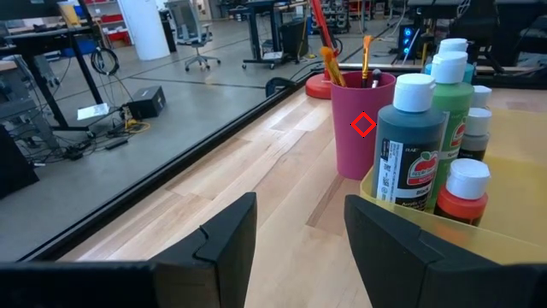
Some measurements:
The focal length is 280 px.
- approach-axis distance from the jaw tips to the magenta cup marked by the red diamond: 22.3 centimetres
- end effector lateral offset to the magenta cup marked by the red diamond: right 9.2 centimetres
